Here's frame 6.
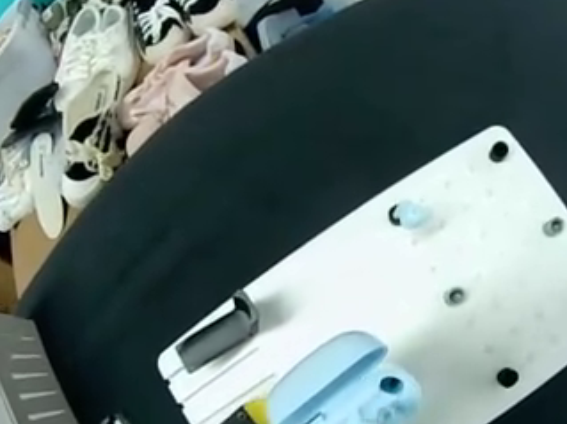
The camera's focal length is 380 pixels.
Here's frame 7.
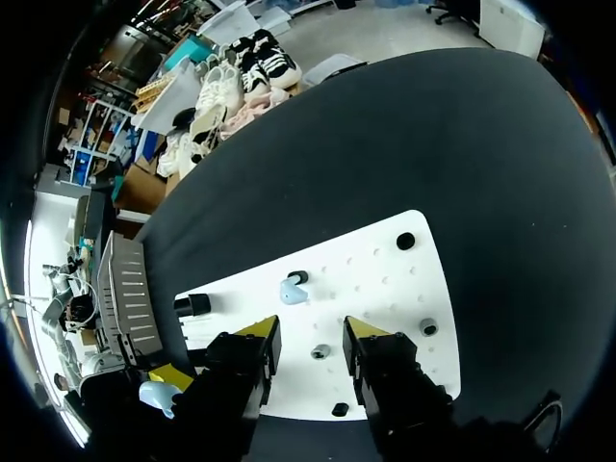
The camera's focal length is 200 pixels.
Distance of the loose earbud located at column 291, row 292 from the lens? Roughly 121 millimeters from the viewpoint.
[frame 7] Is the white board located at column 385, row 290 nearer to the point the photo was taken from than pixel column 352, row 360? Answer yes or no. no
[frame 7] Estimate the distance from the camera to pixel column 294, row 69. Around 460 millimeters.
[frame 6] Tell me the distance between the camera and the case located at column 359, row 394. Looks like 105 millimeters.
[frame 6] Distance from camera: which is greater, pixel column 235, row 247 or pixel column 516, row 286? That would be pixel column 235, row 247.
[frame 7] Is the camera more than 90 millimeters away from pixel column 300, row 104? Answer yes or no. yes
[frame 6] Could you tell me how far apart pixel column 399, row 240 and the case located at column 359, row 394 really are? Somewhere around 132 millimeters.
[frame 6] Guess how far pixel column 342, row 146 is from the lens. Close to 261 millimeters.
